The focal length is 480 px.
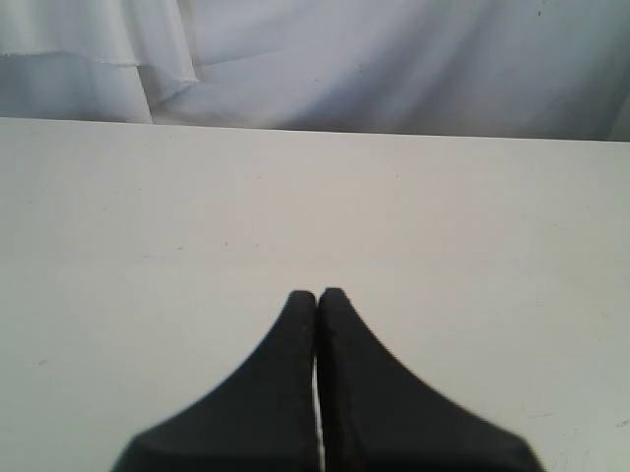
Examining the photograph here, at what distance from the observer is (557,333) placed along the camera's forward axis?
0.366 m

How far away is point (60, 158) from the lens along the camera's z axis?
1.976 ft

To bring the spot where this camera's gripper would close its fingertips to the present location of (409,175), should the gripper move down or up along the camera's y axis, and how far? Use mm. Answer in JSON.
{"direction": "up", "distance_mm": 77}

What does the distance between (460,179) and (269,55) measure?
385 mm

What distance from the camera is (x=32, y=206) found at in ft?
1.674

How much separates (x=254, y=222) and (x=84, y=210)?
17.7cm

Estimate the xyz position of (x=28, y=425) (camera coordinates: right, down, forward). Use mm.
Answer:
(-175, 130, 300)

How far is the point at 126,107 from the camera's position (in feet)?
2.604

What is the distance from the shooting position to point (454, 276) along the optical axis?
41.9 centimetres

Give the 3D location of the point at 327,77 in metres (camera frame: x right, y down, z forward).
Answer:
(0.023, -0.221, 0.784)

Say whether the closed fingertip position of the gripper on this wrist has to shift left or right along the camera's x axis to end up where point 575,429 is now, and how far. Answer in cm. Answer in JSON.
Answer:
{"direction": "right", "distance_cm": 16.0}

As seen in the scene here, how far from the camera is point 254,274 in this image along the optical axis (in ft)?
1.376

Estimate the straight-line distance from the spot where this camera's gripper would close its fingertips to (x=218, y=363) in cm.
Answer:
24.2

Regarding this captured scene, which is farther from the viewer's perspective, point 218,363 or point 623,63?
point 623,63

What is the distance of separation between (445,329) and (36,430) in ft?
0.921

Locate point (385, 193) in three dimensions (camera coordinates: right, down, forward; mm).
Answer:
(80, -23, 537)

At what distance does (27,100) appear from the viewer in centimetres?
79.5

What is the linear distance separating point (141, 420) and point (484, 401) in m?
0.219

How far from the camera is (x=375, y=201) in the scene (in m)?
0.523

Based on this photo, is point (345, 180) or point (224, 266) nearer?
point (224, 266)

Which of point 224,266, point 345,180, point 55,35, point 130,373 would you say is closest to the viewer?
point 130,373

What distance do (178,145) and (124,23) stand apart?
0.795 ft

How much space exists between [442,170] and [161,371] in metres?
0.392

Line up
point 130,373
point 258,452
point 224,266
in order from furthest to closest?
1. point 224,266
2. point 130,373
3. point 258,452

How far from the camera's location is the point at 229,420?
6.1 centimetres

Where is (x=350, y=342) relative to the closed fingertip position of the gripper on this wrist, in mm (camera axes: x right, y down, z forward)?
(5, -8, -31)
